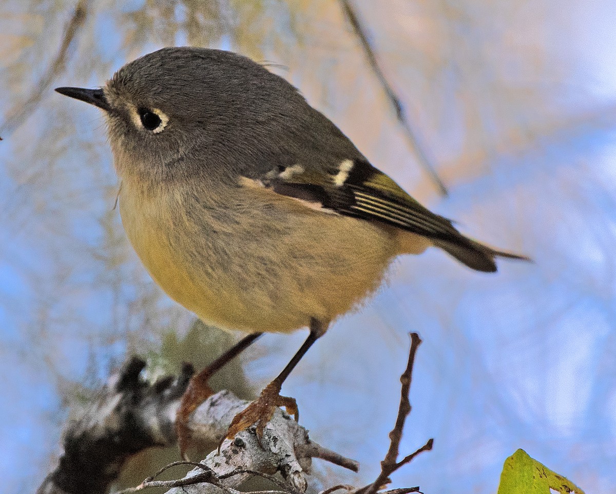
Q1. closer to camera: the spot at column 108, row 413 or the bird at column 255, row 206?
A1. the bird at column 255, row 206

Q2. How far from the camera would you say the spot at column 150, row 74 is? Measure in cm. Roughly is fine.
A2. 19 centimeters

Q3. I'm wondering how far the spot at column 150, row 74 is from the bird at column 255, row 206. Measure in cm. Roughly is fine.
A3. 3 centimeters

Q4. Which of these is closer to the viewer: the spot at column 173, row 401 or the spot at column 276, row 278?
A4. the spot at column 276, row 278

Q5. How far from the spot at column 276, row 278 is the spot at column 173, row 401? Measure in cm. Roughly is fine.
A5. 5 centimeters

